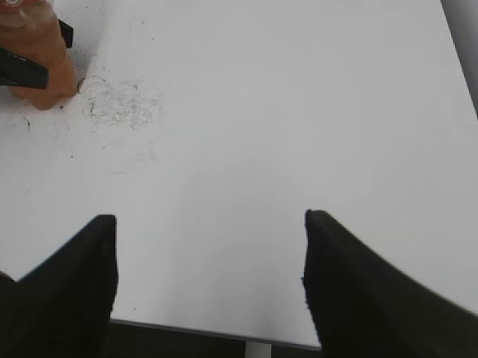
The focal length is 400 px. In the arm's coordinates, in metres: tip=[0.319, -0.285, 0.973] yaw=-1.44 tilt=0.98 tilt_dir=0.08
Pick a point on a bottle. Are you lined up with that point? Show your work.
Bottle: pixel (30, 46)
Going straight down, the gripper lands at: (189, 342)
Error right in the image ≈ -0.129 m
Error up in the image ≈ 0.206 m
Image right, in the arm's axes = (cos(yaw), sin(yaw)) = (cos(-1.44), sin(-1.44)) = (0.130, -0.991)
Image up, in the arm's axes = (-sin(yaw), cos(yaw)) = (0.991, 0.130)
Move = error right × image right + error up × image up = -0.129 × (0.130, -0.991) + 0.206 × (0.991, 0.130) = (0.187, 0.155) m
New position = tip + move = (0.319, -0.285) + (0.187, 0.155) = (0.506, -0.130) m
Length of the move = √(0.187² + 0.155²) = 0.243 m
Lined up (within 0.02 m)? 0.243 ≥ 0.02, so no
